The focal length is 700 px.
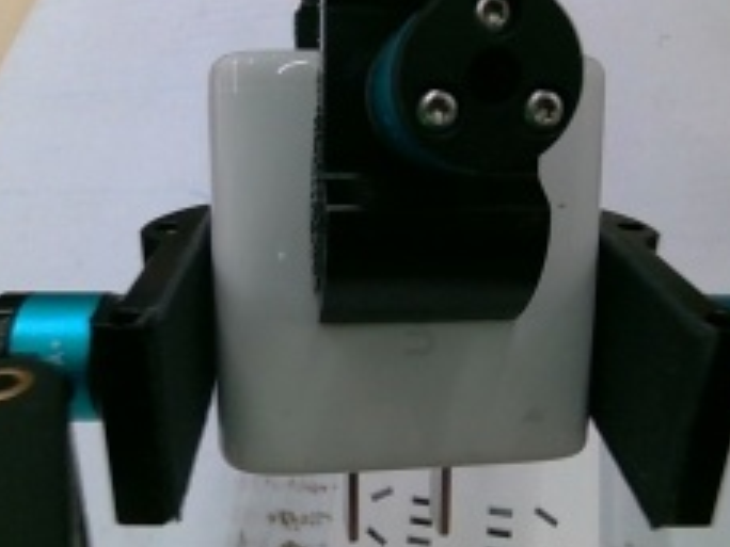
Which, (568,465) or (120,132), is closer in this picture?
(568,465)

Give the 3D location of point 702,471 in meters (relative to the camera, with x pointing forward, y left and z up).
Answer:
(0.079, -0.037, -0.022)

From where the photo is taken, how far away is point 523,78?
0.075 m

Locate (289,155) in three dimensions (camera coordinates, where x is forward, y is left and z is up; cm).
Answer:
(8.8, 1.0, 1.5)

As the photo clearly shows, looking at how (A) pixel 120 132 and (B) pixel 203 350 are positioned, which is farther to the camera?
(A) pixel 120 132

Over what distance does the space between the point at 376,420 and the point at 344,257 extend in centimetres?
2.5

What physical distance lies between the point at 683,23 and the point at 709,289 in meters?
0.143

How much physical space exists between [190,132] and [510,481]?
0.817 ft

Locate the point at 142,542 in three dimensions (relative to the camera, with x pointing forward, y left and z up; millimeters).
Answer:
(276, 89, -107)

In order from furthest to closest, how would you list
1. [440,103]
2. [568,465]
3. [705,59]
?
[705,59] → [568,465] → [440,103]

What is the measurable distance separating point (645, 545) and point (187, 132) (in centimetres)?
28.9

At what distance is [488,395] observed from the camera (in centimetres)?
9.5

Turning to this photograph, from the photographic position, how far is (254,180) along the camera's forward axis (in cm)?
8.9

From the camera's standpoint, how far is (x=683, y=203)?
29.6cm

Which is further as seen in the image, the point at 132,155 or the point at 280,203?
the point at 132,155

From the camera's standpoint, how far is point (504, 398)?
95mm

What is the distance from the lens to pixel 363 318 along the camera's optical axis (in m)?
0.089

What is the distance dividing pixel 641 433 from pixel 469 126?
4.3 centimetres

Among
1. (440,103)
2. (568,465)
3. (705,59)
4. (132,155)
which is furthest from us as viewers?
(132,155)

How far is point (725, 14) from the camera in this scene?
0.336 metres

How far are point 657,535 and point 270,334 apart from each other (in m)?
0.205

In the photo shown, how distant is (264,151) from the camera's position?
8.8 centimetres

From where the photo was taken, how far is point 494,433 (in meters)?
0.096
